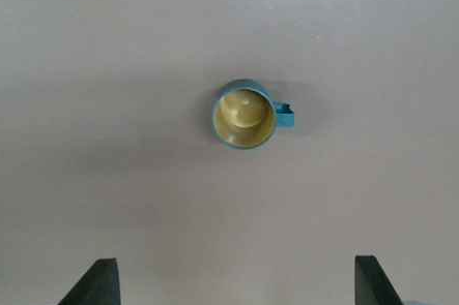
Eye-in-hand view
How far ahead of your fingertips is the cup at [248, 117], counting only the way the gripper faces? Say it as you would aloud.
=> seventeen inches
